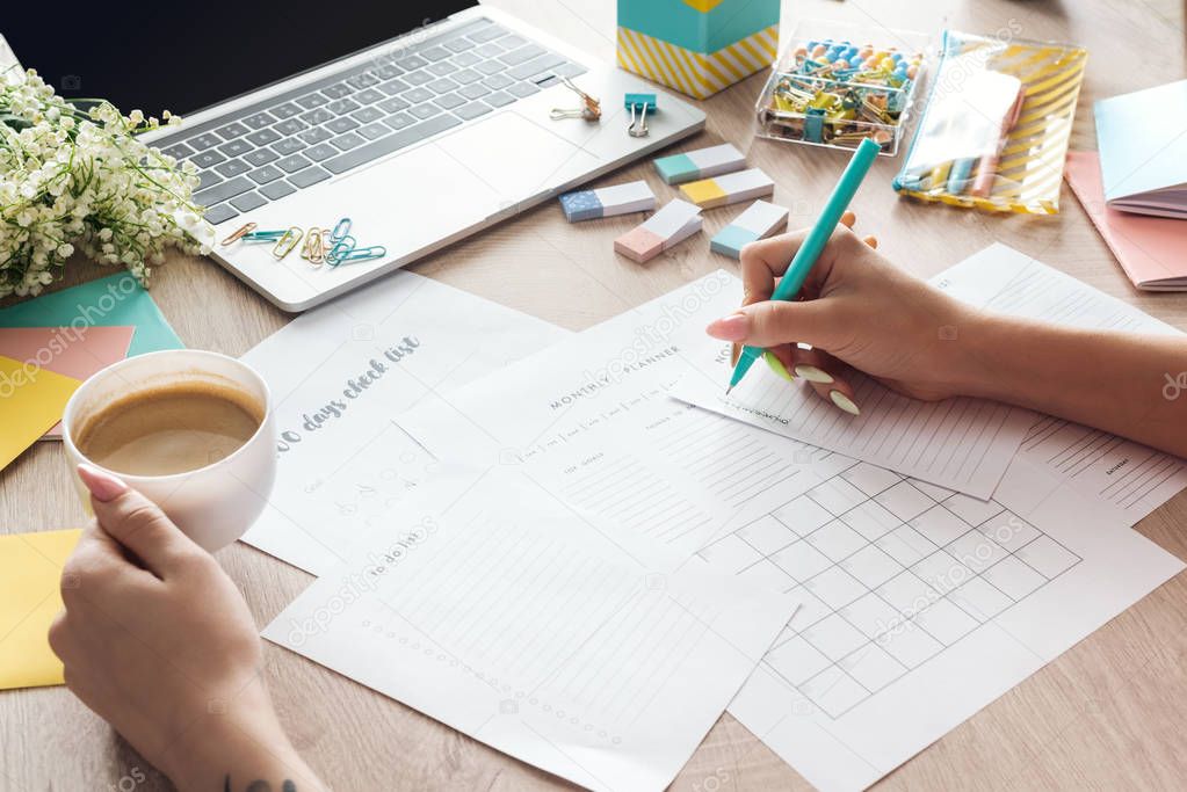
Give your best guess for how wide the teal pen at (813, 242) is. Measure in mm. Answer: 10 millimeters
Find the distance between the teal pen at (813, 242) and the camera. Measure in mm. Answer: 824 millimeters
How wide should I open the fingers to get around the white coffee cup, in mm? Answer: 94 millimeters
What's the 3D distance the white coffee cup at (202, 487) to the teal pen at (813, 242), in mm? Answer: 334 millimeters
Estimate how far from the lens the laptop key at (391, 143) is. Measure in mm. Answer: 1002 millimeters
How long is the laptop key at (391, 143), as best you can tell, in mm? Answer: 87 millimeters
